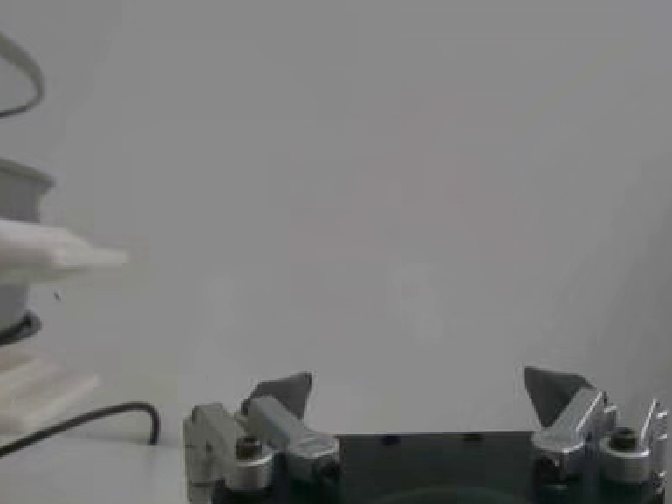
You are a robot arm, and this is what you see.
The surface at <548, 30> lies at roughly 25 inches from the camera.
In this image, the depth of the surface at <49, 407> is roughly 9 inches.
Along the camera's viewing axis, the surface at <86, 88> is 23 inches out.
